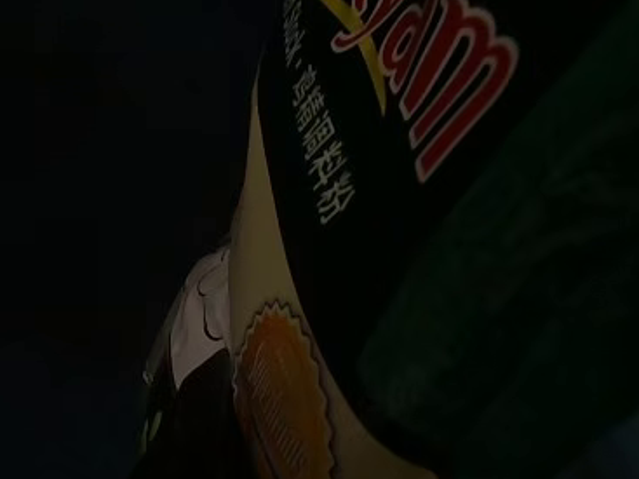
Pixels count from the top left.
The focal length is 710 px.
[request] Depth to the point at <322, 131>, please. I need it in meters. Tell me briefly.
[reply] The camera is separated from the point at <322, 131> by 0.081 metres.
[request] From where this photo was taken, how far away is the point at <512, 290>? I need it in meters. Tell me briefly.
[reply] Measured from the camera, the point at <512, 290> is 0.062 metres away.
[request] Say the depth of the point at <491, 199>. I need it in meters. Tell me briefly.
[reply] Seen from the camera, the point at <491, 199> lies at a depth of 0.063 metres.
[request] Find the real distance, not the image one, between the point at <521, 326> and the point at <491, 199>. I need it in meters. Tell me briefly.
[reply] The estimated distance from the point at <491, 199> to the point at <521, 326> is 0.011 metres.
